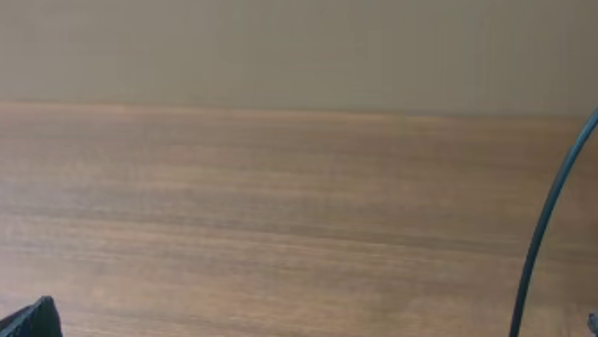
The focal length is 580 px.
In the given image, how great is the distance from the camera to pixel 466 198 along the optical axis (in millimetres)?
465

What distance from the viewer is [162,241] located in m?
0.451

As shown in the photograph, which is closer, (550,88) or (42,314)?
(42,314)

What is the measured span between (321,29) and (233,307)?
1.054ft

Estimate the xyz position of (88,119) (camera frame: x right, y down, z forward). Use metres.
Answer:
(-0.235, -0.057, 0.670)

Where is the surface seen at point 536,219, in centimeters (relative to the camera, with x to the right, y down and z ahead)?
(18.0, 3.8, 43.0)

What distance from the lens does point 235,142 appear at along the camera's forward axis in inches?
23.21

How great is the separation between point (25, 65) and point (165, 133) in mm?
222

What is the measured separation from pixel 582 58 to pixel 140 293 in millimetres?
450

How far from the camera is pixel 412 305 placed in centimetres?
36.5

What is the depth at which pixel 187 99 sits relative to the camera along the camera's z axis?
67.7cm

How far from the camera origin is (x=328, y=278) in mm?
395

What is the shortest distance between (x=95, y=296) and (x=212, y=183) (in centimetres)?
15.0

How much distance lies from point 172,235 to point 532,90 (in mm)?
376

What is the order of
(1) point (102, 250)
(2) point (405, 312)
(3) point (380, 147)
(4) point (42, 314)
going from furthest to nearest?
(3) point (380, 147) > (1) point (102, 250) > (2) point (405, 312) > (4) point (42, 314)

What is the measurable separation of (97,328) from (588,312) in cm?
29.9

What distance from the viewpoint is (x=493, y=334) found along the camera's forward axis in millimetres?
338

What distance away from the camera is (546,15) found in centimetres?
53.1

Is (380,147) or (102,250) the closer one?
(102,250)

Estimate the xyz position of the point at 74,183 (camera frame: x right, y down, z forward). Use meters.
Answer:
(-0.201, 0.012, 0.542)

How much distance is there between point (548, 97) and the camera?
57.2 cm

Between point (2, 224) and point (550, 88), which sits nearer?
point (2, 224)

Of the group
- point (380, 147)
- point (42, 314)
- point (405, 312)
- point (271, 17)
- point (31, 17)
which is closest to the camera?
point (42, 314)
